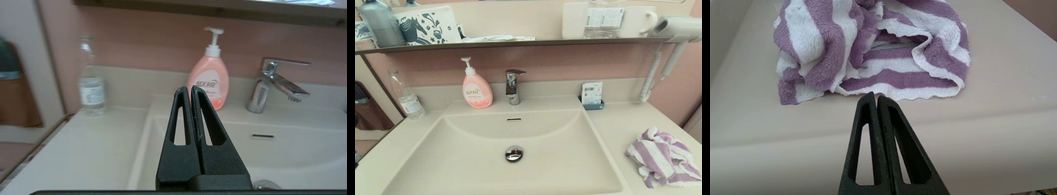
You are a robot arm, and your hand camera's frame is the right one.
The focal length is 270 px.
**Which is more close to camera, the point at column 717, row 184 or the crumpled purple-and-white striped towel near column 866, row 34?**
point at column 717, row 184

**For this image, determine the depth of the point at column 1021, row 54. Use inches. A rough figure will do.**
12

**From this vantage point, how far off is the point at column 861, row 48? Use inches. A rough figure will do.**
10

